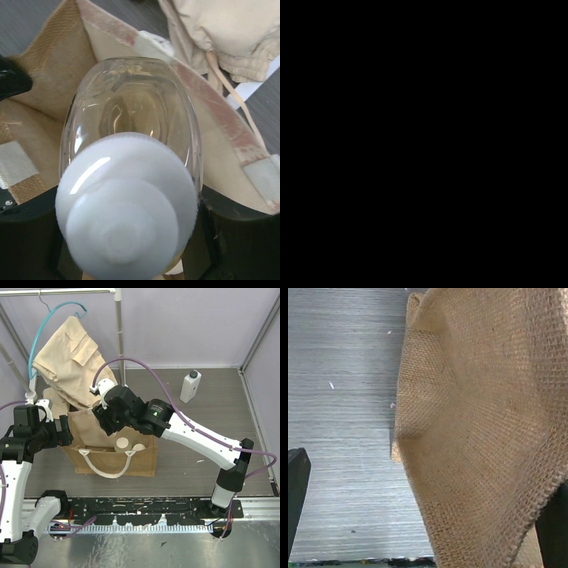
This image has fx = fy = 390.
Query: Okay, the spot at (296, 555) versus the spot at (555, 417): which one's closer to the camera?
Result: The spot at (555, 417)
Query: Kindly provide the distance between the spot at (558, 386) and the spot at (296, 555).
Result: 32.9 centimeters
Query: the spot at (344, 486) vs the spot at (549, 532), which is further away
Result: The spot at (344, 486)
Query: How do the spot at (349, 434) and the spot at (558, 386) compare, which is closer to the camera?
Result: The spot at (558, 386)
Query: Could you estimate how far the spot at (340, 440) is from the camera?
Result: 35.4 centimeters
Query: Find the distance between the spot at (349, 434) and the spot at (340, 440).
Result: 1.1 centimeters
